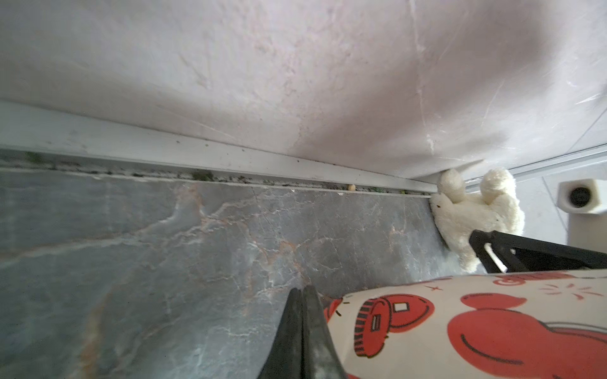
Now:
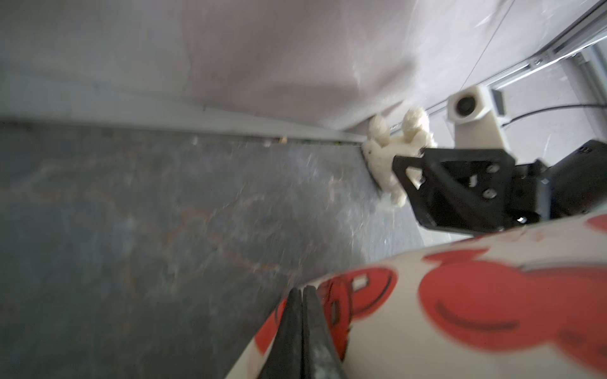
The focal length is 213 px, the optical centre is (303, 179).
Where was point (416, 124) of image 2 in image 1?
[499, 186]
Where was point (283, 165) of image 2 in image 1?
[350, 212]
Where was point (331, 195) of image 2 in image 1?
[391, 245]
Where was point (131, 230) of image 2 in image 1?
[254, 248]
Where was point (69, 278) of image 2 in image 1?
[226, 271]
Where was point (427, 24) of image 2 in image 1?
[510, 106]
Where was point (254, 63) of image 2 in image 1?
[342, 136]
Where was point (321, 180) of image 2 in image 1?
[382, 229]
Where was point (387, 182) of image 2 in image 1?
[456, 242]
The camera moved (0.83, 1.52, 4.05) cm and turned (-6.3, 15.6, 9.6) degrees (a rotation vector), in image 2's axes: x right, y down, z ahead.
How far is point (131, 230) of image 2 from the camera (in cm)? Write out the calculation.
Match in image 1: (254, 248)
Lens distortion: small
Corrected for the turn = (254, 248) rotated by (6.3, -15.6, -9.6) degrees = (202, 241)
Shift in x = 202 - 131 = 71 px
Pixels from centre = 202 - 303 = -101 px
Depth = (focal length × move right - pixels from centre × move ahead) / shift = (213 × 0.83 - (-101) × 4.05) / 71 = (176.79 - (-409.05)) / 71 = 585.84 / 71 = 8.3 cm
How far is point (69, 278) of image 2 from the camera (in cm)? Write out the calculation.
Match in image 1: (226, 271)
Lens distortion: small, but non-square pixels can throw off triangulation
Depth by eye ≈ 6.8 cm
